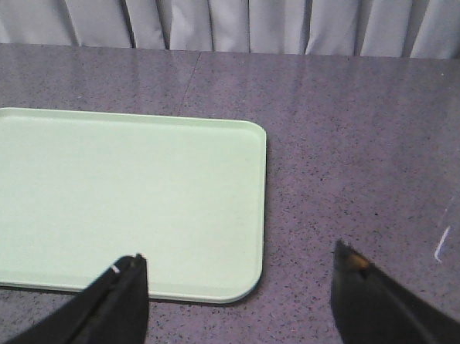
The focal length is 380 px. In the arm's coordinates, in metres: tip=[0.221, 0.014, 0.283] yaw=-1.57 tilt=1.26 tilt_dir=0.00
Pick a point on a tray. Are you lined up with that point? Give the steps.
Tray: at (89, 188)
Spot straight below the gripper: below the picture
Gap right in the picture ≈ -0.156 m
Gap up in the picture ≈ 0.238 m
Picture right, in the arm's axes = (cos(yaw), sin(yaw)) = (cos(-1.57), sin(-1.57)) = (0.001, -1.000)
Picture up, in the arm's axes = (-sin(yaw), cos(yaw)) = (1.000, 0.001)
Move = gap right × picture right + gap up × picture up = -0.156 × (0.001, -1.000) + 0.238 × (1.000, 0.001) = (0.238, 0.156) m
Goal = tip + move = (0.221, 0.014) + (0.238, 0.156) = (0.459, 0.170) m
Length of the move = √(0.238² + 0.156²) = 0.285 m
Lined up (within 0.02 m)? 0.285 ≥ 0.02, so no
